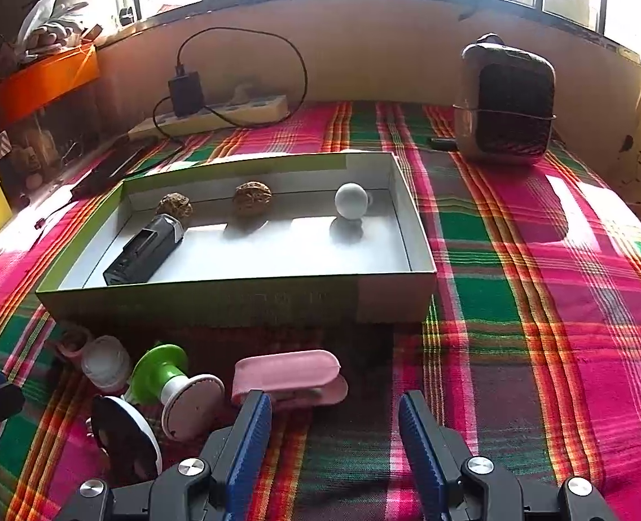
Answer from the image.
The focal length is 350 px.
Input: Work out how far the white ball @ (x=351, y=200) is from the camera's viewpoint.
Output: Approximately 9.5 inches.
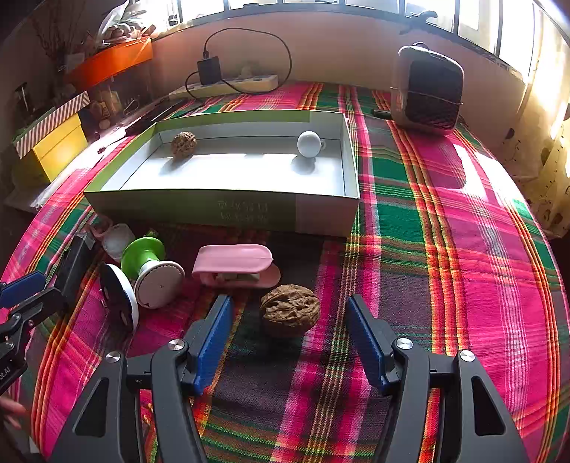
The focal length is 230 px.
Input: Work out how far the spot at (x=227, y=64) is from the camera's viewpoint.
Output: Approximately 18.4 inches.
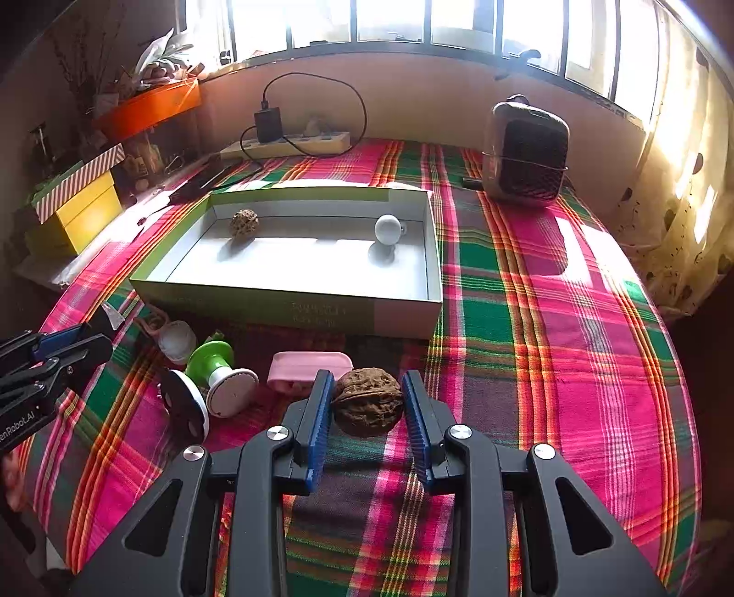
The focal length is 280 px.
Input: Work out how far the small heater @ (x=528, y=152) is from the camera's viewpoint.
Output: Approximately 10.1 inches.
